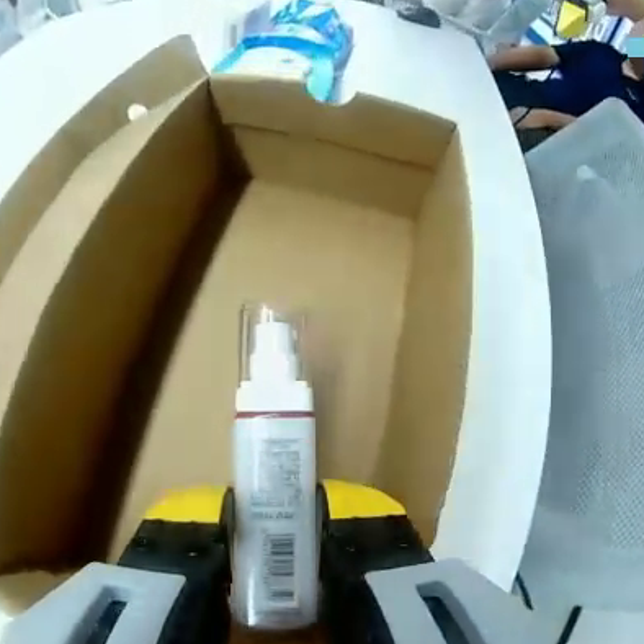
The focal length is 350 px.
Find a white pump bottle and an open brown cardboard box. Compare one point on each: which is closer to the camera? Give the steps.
White pump bottle: at (273, 466), depth ≈ 10.7 cm
Open brown cardboard box: at (67, 352), depth ≈ 12.8 cm
Comparison: 10.7 < 12.8
Answer: white pump bottle
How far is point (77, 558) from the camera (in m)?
0.139
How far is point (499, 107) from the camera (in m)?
0.321
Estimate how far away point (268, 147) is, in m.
0.211
